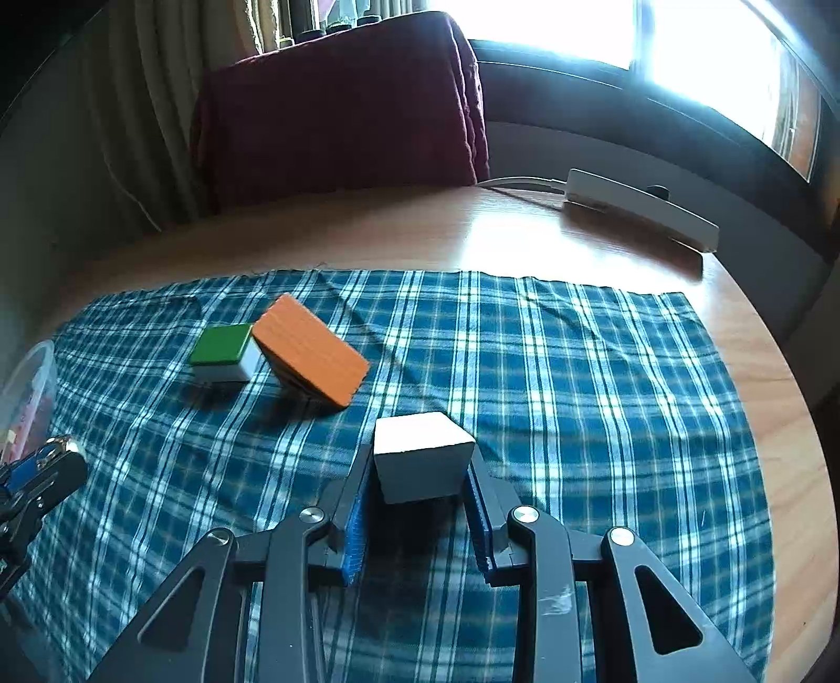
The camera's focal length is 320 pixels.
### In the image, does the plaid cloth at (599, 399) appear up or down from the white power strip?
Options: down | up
down

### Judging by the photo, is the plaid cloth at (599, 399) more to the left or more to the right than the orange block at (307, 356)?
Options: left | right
right

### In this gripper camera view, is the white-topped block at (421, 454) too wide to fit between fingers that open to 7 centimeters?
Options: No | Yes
No

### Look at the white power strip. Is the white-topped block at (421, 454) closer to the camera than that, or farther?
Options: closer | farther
closer

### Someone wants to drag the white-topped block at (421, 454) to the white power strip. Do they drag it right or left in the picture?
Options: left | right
right

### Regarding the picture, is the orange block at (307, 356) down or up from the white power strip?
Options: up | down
down

